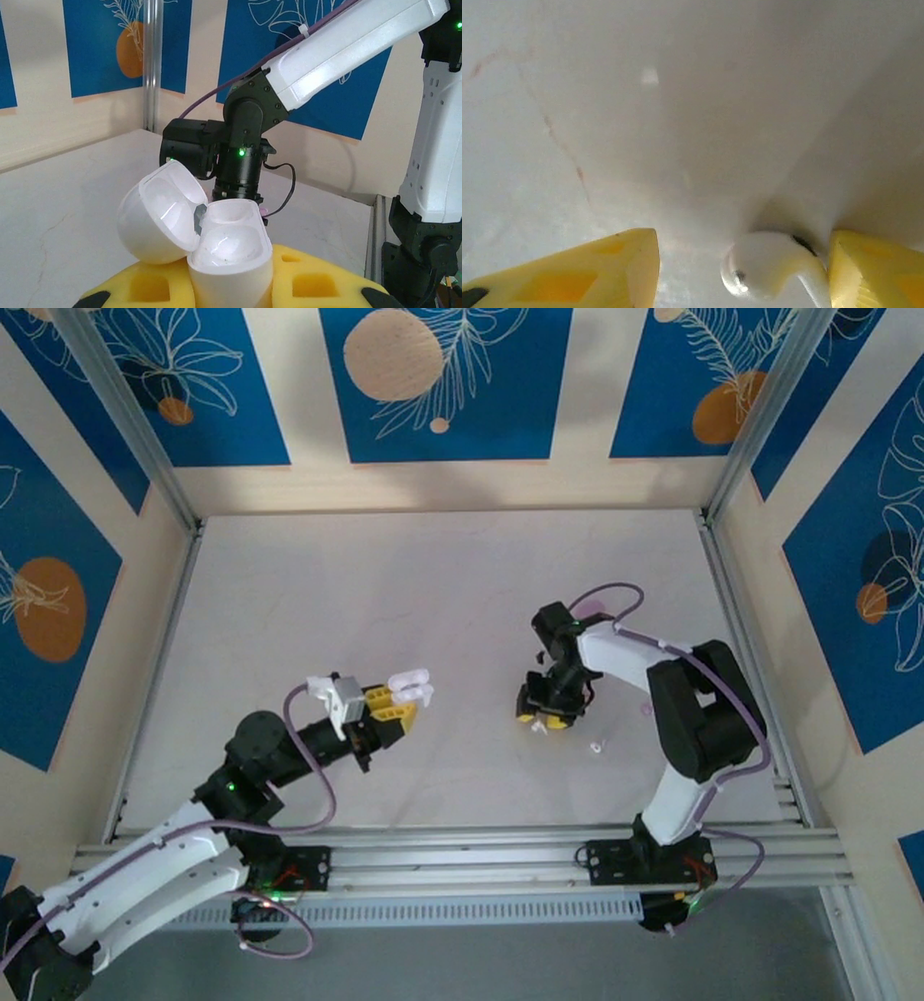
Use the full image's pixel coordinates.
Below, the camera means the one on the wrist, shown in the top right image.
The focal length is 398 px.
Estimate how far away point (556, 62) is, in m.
0.08
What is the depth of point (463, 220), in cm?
13.7
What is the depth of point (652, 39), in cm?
7.3
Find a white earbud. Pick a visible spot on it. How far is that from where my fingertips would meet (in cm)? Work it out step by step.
Where the fingertips would meet: at (743, 248), depth ~ 9.4 cm
White earbud: at (766, 267), depth ~ 9.0 cm
Ahead = object depth - fingertip depth = 9.0 - 9.4 = -0.4 cm
Right of the fingertips ~ 0.5 cm
Down from the fingertips ~ 0.3 cm
Total distance = sqrt(ahead**2 + right**2 + down**2) = sqrt((-0.4)**2 + 0.5**2 + 0.3**2) = 0.7 cm
